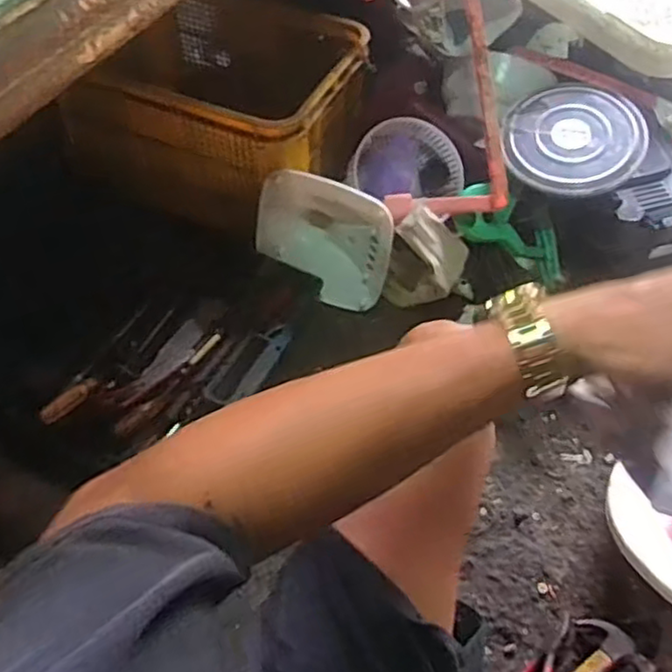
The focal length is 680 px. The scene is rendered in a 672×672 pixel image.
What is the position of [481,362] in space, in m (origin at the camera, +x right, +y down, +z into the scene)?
(0.076, 0.012, 0.352)

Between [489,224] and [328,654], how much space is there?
768mm

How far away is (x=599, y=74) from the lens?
46.94 inches

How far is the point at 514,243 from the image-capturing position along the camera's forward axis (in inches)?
45.23

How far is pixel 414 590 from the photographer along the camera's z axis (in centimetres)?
59.0

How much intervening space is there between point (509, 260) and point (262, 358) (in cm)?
45.4

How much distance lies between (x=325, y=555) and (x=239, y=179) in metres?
0.724

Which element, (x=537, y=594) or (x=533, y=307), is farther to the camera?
(x=537, y=594)

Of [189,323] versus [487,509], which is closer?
[487,509]

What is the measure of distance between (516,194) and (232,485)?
36.54 inches

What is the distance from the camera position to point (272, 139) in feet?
3.430

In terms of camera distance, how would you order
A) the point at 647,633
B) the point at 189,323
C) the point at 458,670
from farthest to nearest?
the point at 189,323 → the point at 647,633 → the point at 458,670

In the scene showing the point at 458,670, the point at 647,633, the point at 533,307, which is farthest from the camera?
the point at 647,633

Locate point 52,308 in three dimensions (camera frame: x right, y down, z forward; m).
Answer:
(-0.431, -0.049, 1.082)

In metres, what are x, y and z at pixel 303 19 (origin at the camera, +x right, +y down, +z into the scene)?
(-0.061, -0.579, 1.179)

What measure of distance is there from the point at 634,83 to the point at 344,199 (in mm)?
605

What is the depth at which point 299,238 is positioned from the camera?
1.215 m

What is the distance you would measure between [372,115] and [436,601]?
921mm

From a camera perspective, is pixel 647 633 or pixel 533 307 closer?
pixel 533 307

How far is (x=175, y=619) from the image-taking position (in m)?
0.284

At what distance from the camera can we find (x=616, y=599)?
94.0 centimetres

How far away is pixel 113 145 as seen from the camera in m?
1.080

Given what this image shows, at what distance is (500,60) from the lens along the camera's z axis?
116.9 centimetres
